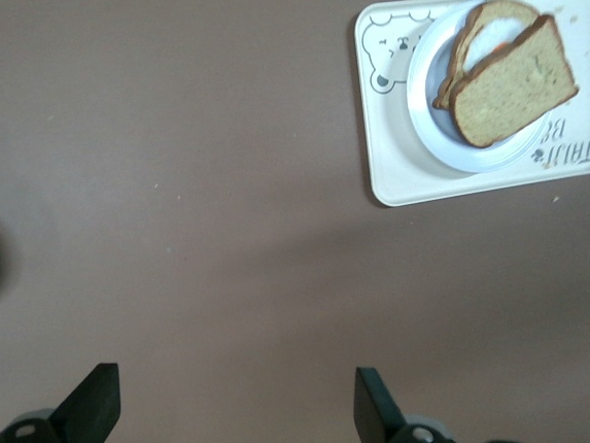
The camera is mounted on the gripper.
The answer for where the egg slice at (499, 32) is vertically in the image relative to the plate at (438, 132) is up.
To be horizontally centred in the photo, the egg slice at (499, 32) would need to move left.
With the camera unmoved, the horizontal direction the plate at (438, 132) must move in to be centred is left.
